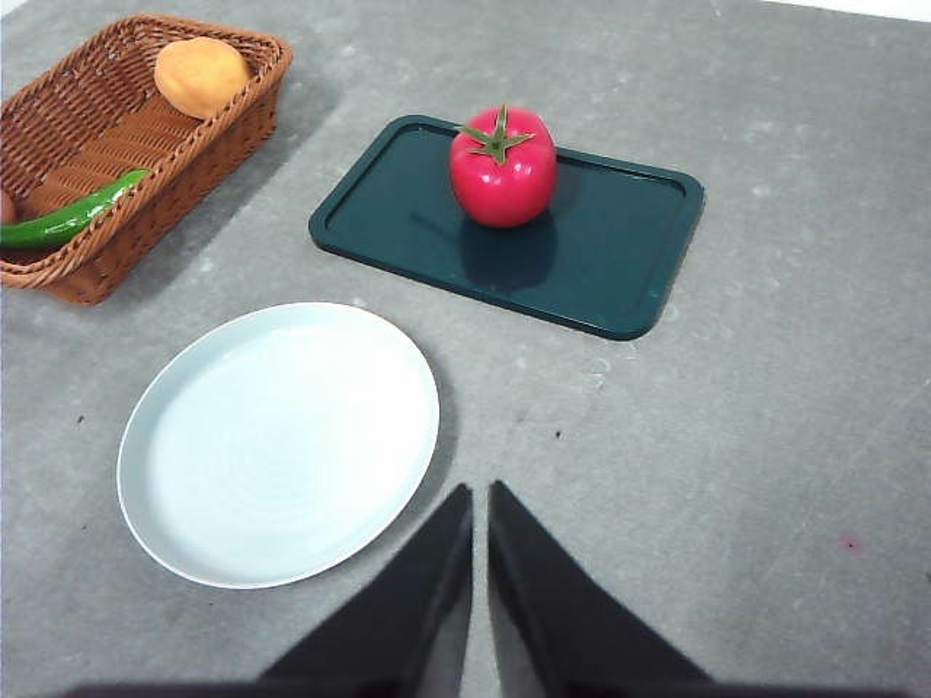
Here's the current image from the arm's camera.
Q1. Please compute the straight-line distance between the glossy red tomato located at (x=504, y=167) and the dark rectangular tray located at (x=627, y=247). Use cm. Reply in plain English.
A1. approx 10cm

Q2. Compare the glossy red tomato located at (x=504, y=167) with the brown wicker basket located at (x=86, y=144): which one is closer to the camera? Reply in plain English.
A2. The glossy red tomato is nearer.

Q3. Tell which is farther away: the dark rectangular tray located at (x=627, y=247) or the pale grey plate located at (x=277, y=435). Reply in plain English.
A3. The dark rectangular tray sits farther back.

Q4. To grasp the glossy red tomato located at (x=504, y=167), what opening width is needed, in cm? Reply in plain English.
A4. I'd put it at 7cm.

